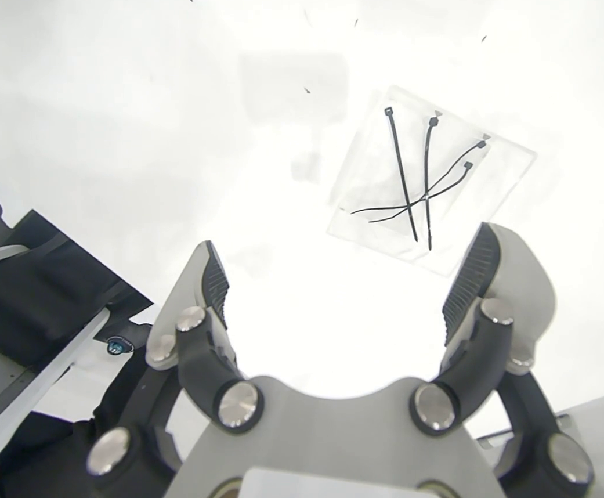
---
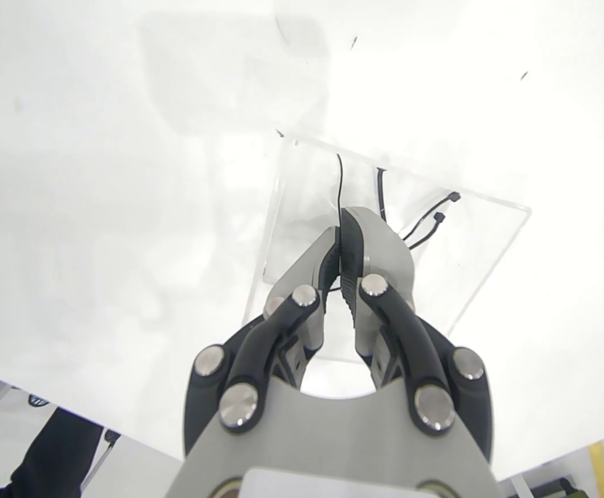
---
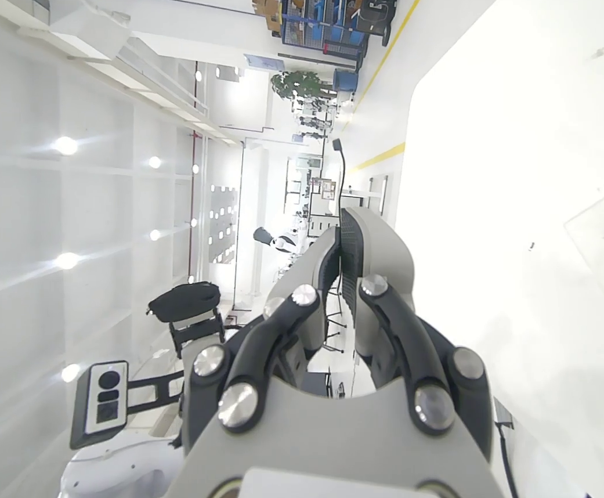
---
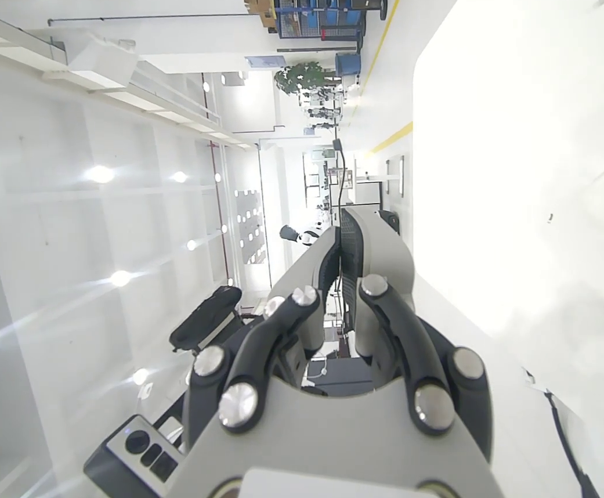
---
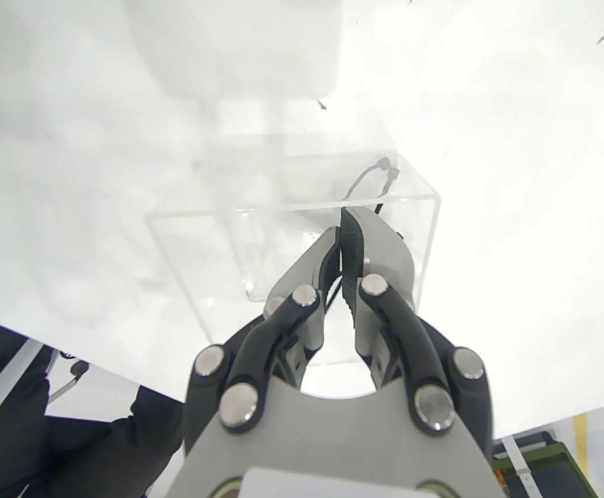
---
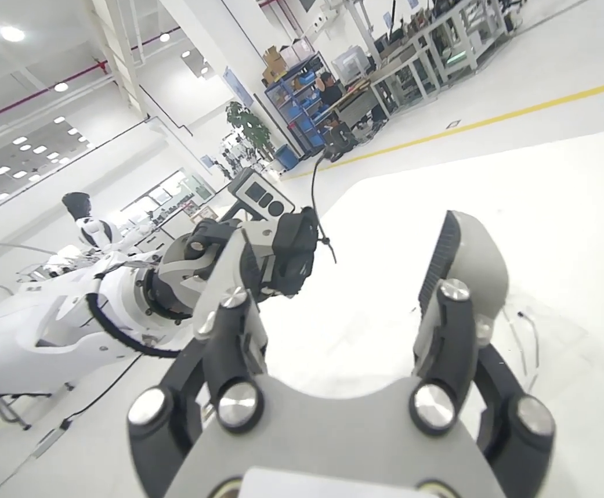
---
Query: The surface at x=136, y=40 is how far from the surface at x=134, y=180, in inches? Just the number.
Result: 115.8
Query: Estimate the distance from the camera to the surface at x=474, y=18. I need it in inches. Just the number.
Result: 119.7
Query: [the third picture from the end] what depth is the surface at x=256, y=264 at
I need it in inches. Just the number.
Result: 321.2
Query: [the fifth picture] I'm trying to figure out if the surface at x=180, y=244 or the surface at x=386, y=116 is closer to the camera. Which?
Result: surface at x=386, y=116
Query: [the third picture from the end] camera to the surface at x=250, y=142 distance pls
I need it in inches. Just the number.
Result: 294.6
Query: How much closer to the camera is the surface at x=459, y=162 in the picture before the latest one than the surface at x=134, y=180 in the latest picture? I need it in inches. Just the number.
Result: 243.7
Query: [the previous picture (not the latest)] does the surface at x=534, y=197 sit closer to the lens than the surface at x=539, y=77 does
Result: No
